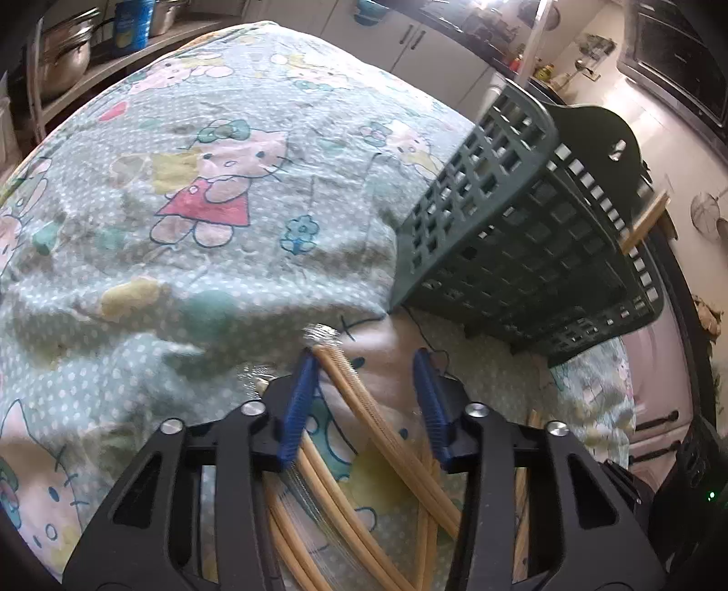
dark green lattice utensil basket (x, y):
(523, 237)
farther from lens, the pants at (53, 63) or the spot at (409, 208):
Pants not visible.
